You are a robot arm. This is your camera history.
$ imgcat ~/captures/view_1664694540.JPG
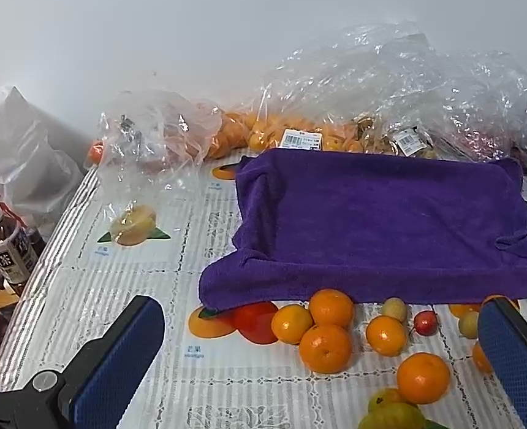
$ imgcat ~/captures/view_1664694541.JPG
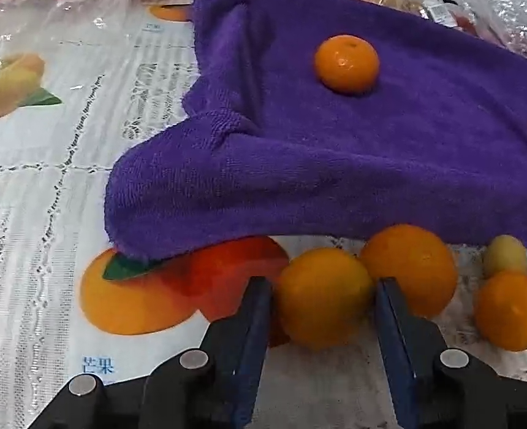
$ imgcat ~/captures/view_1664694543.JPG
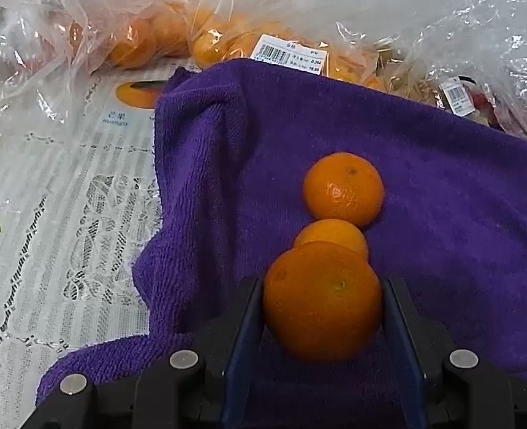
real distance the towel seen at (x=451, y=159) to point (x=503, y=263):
10 cm
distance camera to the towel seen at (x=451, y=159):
26 cm
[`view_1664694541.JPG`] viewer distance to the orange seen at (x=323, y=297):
11 cm
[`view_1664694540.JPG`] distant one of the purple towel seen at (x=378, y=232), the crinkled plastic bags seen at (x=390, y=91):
the crinkled plastic bags
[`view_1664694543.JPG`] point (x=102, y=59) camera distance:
23 cm
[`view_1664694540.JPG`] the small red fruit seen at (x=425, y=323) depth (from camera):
30 cm
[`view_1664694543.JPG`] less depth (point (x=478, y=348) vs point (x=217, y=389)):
point (x=217, y=389)
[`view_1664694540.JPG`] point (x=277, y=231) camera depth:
42 cm
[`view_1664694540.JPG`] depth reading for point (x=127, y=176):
44 cm
